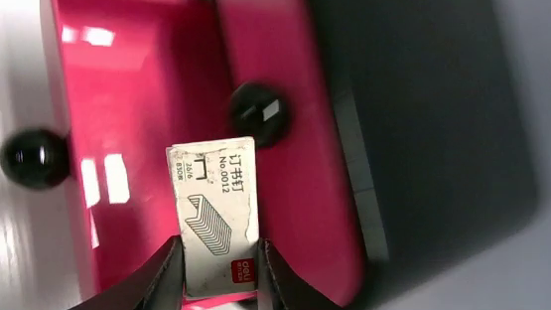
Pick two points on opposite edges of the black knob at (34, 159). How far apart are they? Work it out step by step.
True size ≈ 2.6 cm
Opposite edges: (34, 129), (34, 189)
Size in pixels = 189 − 129 = 60 px
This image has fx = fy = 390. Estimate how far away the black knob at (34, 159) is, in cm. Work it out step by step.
Depth = focal length × true size ÷ size in pixels = 390 × 2.6 ÷ 60 = 16.9 cm
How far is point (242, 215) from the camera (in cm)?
13.5
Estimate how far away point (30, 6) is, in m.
0.262
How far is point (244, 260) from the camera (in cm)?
14.0
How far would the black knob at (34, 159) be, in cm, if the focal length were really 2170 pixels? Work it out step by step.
Depth = focal length × true size ÷ size in pixels = 2170 × 2.6 ÷ 60 = 94.0 cm
